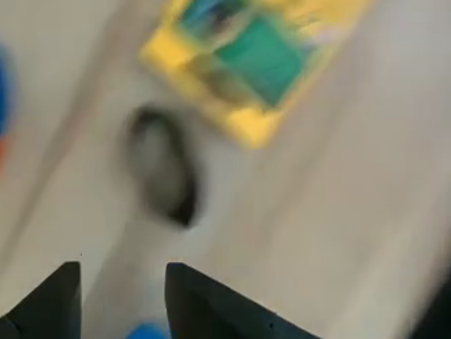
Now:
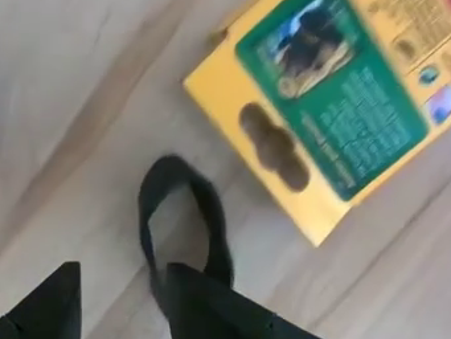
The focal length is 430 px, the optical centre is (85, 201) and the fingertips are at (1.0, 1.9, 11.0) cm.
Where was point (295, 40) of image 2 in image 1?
[211, 11]
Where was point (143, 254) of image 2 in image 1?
[136, 180]
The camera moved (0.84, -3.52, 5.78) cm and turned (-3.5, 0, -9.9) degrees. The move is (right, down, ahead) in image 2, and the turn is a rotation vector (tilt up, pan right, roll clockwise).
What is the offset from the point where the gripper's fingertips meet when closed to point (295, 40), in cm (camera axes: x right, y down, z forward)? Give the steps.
In image 1: (211, 11)
Lens distortion: small
Corrected for the turn = (211, 11) rotated by (3.5, 0, 9.9) degrees = (248, 4)
Shift in x = 248 - 295 = -47 px
Pixels from centre = 248 - 85 = 163 px
Depth = (focal length × move right - pixels from centre × move ahead) / shift = (430 × 0.84 - 163 × 5.78) / (-47) = (361.2 - 942.14) / (-47) = -580.94 / (-47) = 12.4 cm
Right of the camera = (x - centre x) × depth / focal length = (295 - 85) × 12.4 / 430 = 6.1 cm
Down from the camera = (y - centre y) × depth / focal length = (40 - 201) × 12.4 / 430 = -4.6 cm
Offset = (right, down, depth) - fingertips = (6.1, -4.6, 12.4) - (1.0, 1.9, 11.0) = (5.1, -6.5, 1.4) cm
Would closing now pinch that exact spot? no
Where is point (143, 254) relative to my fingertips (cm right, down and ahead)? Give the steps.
In image 1: (136, 180)
Lens distortion: small
Corrected for the turn = (136, 180) rotated by (3.5, 0, 9.9) degrees = (141, 163)
Shift in y = 163 - 254 = -91 px
Pixels from centre = 163 - 201 = -38 px
Depth = (focal length × move down - pixels from centre × move ahead) / shift = (430 × (-3.52) - (-38) × 5.78) / (-91) = (-1513.6 - (-219.64)) / (-91) = -1293.96 / (-91) = 14.2 cm
Right of the camera = (x - centre x) × depth / focal length = (143 - 85) × 14.2 / 430 = 1.9 cm
Down from the camera = (y - centre y) × depth / focal length = (254 - 201) × 14.2 / 430 = 1.8 cm
Offset = (right, down, depth) - fingertips = (1.9, 1.8, 14.2) - (1.0, 1.9, 11.0) = (0.9, -0.1, 3.2) cm
Would closing now pinch that exact spot? no
